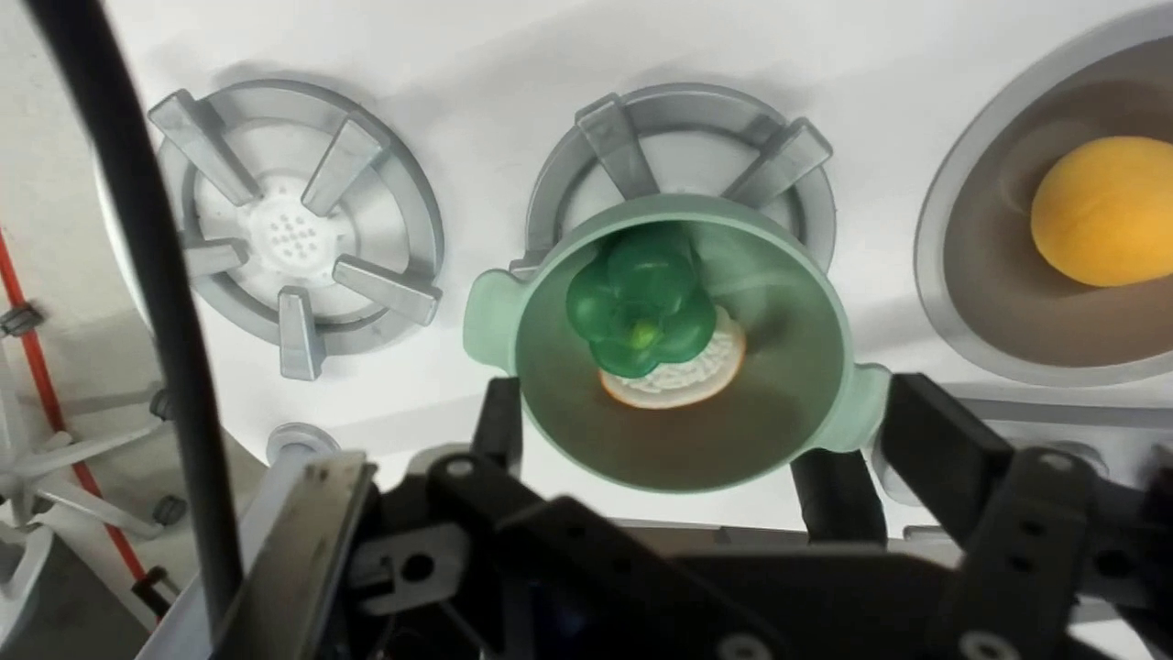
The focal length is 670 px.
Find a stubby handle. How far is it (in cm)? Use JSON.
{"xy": [498, 290], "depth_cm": 23.1}
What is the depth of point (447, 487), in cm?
10.8
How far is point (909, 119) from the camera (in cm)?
26.2
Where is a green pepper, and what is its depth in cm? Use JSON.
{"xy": [641, 310], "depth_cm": 21.8}
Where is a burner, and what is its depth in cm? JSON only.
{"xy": [303, 203], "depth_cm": 28.1}
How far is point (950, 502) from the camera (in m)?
0.133
